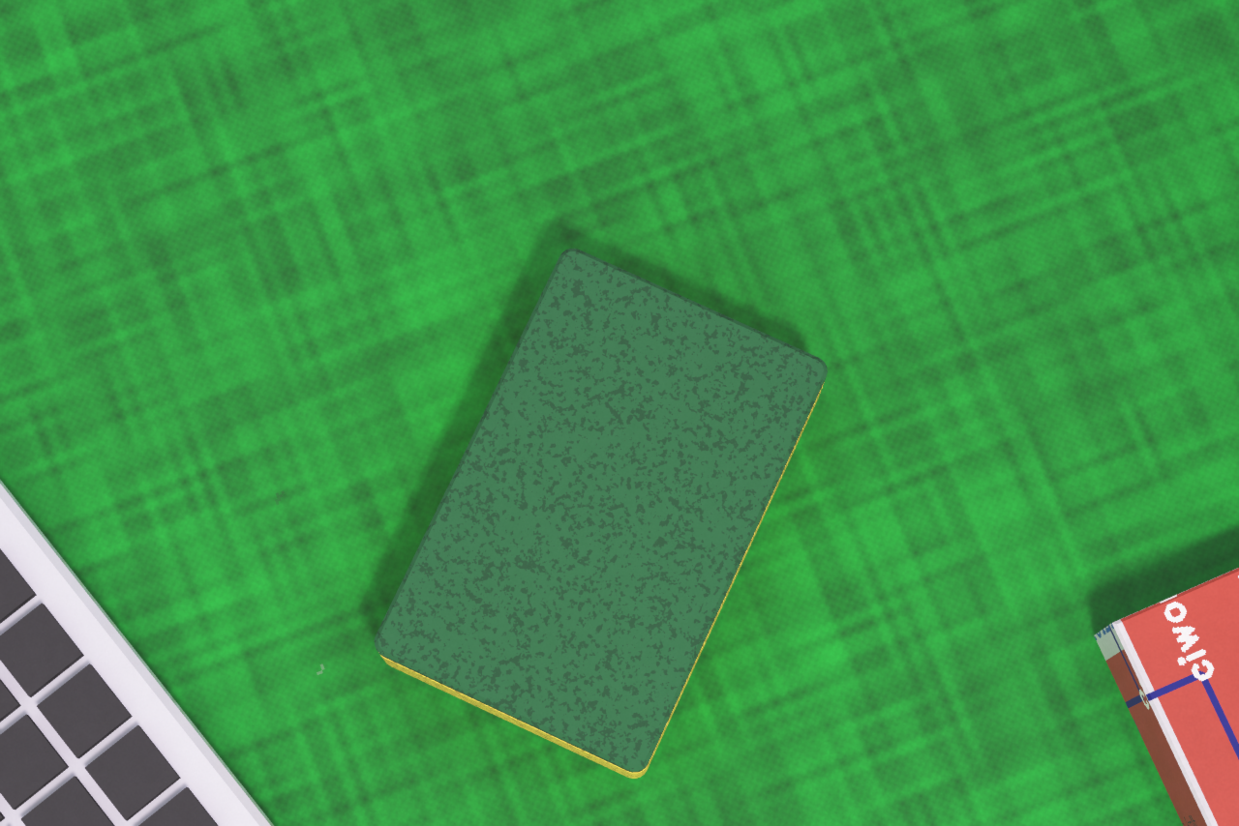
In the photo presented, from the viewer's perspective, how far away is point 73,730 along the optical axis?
25.69 inches

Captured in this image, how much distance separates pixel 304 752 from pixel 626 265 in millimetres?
146

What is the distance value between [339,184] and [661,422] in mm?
109

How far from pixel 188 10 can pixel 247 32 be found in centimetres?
1.7

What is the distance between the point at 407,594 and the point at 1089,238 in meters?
0.196

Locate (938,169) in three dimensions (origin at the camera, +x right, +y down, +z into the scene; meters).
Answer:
(0.081, -0.062, 0.699)

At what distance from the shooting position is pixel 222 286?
2.270 ft

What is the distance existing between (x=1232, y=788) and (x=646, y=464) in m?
0.157

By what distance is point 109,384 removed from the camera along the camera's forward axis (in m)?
0.687

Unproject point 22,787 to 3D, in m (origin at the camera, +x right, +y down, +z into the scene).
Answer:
(-0.142, 0.089, 0.650)

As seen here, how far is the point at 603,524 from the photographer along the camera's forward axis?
0.652 meters

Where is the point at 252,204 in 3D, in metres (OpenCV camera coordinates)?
(-0.093, -0.053, 0.696)

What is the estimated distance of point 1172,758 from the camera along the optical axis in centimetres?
64.6

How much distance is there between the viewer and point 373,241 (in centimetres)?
69.4

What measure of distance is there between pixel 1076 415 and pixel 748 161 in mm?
105

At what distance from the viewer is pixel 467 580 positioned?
65.0cm

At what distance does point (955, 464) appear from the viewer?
2.242 feet

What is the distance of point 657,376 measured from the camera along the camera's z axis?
25.98 inches
